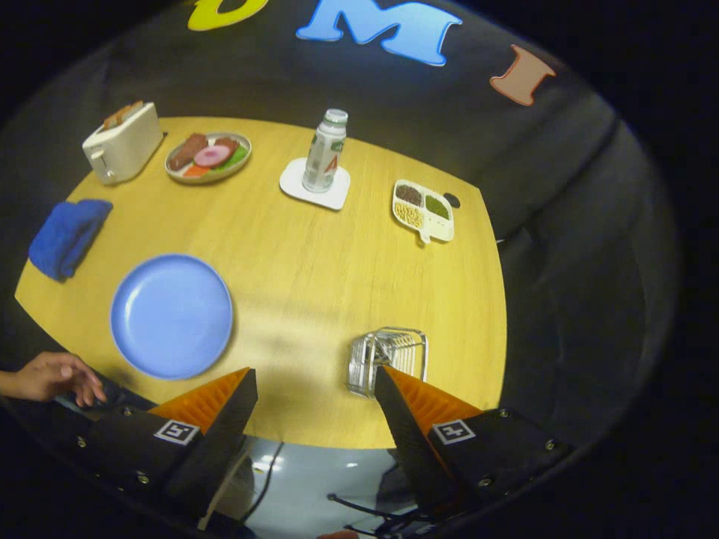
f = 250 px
### Which is nearer in depth, the round wooden table at [315, 255] or the round blue plate at [171, 316]? Answer in a sentence.
Between the round wooden table at [315, 255] and the round blue plate at [171, 316], the one more in the foreground is the round blue plate.

### Pixel [477, 304] is it farther from camera than pixel [465, 210]? Reply YES or NO.
NO

### What is the distance between the round wooden table at [315, 255] and the round blue plate at [171, 316], measured point to point? Use meters. Answer in a sentence.
The vector from the round wooden table at [315, 255] to the round blue plate at [171, 316] has a length of 0.248 metres.

### farther from camera: pixel [302, 160] than pixel [407, 138]? Reply YES or NO.
NO

### Taking depth into account, what's the distance between pixel [465, 210] and pixel [136, 165]? Use meters. Tell me briefly.
As the crow flies, pixel [465, 210] to pixel [136, 165] is 0.820 metres.

### Compute the depth of pixel [195, 317] in camera coordinates. Use meters. Answer in a sentence.
In this image, the depth of pixel [195, 317] is roughly 0.269 metres.

